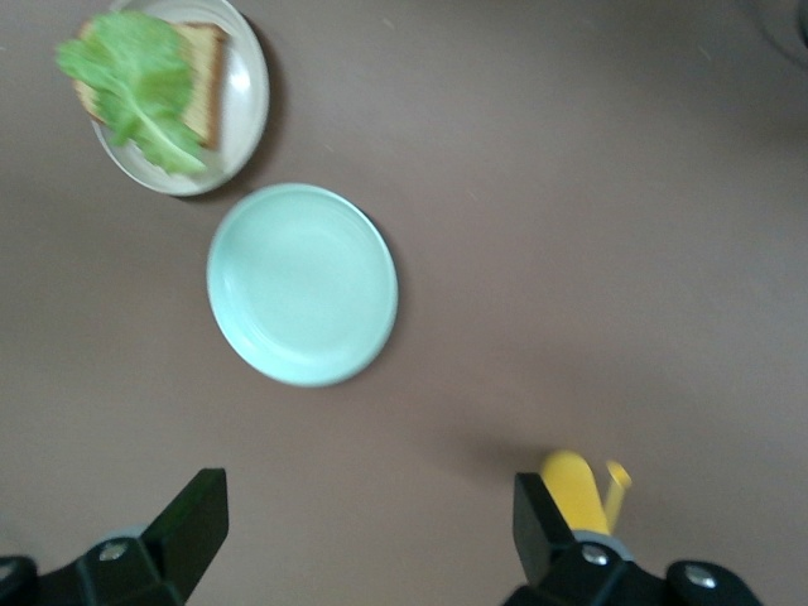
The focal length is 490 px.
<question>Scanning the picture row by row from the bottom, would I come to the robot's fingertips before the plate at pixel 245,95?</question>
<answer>yes</answer>
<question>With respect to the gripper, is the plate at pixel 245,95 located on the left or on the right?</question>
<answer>left</answer>
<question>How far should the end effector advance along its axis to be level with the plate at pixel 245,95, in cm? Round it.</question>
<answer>around 34 centimeters</answer>
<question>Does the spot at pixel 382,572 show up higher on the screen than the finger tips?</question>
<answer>no</answer>
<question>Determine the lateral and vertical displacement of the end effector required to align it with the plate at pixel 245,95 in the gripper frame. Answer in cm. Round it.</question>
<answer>left by 14 centimeters, up by 23 centimeters</answer>
